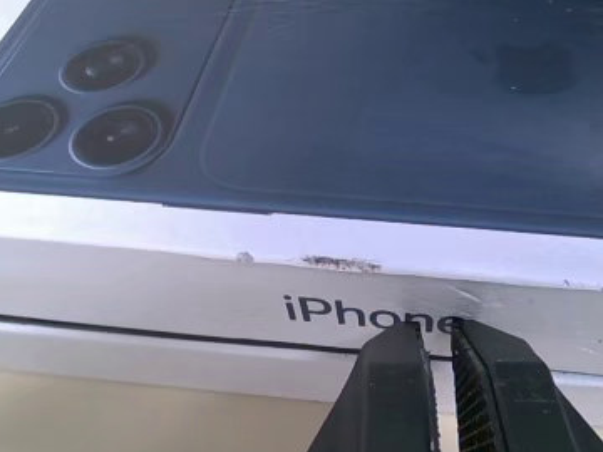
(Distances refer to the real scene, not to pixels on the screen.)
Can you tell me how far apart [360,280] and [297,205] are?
0.016 meters

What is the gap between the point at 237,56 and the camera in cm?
12.9

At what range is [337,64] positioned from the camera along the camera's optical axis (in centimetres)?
12.4

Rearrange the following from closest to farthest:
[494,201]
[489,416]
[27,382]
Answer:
1. [489,416]
2. [494,201]
3. [27,382]

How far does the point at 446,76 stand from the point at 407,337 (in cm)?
5.2

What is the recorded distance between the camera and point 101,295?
0.379ft

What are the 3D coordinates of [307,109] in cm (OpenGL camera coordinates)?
(0.1, 2.0, -11.6)

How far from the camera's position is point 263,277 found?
0.100 meters

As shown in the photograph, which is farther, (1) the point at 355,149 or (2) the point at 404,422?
(1) the point at 355,149

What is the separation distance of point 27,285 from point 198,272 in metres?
0.035

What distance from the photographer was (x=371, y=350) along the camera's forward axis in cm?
8.5

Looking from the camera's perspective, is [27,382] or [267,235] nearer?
[267,235]

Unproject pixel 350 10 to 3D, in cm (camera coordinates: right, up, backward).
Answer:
(1.0, 4.3, -13.5)

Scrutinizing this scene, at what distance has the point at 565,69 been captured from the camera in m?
0.116

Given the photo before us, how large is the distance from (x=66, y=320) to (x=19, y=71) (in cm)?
4.9

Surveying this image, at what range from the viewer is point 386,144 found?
10.8 cm

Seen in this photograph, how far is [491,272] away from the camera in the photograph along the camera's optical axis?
90 millimetres

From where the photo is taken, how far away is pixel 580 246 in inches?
3.57

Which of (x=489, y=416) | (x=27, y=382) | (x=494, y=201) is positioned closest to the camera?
(x=489, y=416)

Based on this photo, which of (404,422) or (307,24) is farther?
(307,24)

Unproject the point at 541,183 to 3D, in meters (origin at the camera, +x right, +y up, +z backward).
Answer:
(0.037, 0.007, -0.099)

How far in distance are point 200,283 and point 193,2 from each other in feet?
0.218

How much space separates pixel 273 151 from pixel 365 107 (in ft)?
0.059
